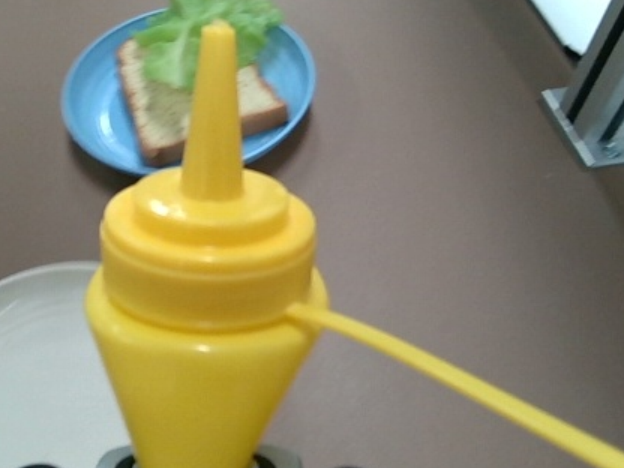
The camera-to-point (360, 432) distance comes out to 13 inches.
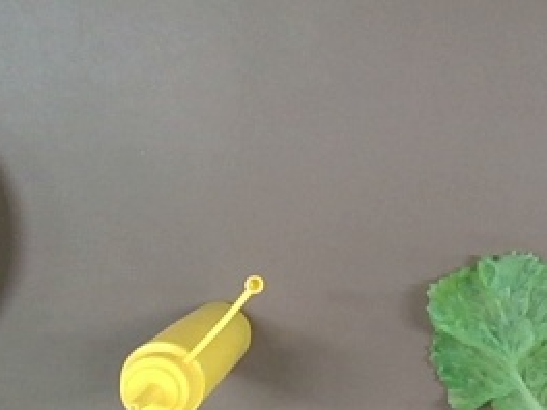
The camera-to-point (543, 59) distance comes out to 22 inches.
